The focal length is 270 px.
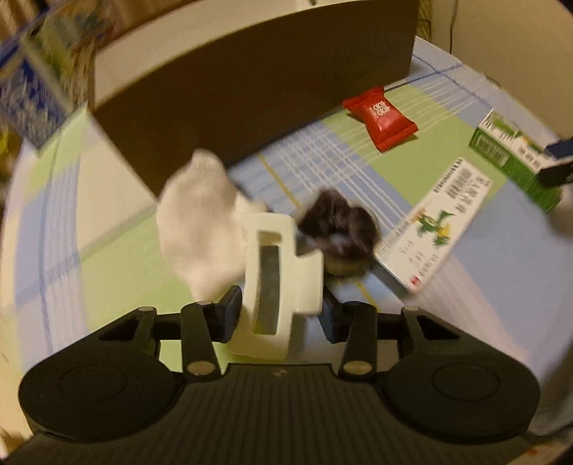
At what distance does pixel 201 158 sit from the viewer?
188mm

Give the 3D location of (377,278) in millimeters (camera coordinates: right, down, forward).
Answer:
(67, 36, 174)

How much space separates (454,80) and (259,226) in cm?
35.6

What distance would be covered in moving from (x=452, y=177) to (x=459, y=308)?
9.9cm

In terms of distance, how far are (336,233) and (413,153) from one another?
5.19 inches

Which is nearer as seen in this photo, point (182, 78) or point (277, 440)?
point (277, 440)

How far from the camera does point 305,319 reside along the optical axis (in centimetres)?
16.8

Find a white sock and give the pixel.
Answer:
[199,222]

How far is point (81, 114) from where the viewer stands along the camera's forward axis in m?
0.357

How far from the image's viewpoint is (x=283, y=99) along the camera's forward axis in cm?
21.3

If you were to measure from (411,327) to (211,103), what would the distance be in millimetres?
185

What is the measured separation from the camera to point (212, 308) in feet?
0.351

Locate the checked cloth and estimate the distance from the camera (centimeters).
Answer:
[118, 250], 21.3 centimeters

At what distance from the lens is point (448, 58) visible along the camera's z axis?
0.307 metres

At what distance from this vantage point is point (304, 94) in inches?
8.73

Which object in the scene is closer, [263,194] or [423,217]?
[423,217]

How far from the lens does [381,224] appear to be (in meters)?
0.194

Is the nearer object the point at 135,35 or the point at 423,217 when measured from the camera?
the point at 423,217

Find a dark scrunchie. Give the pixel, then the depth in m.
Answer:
[340, 222], 0.163 m

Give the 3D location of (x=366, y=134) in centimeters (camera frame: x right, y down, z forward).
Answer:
(8.4, -9.1, 24.1)
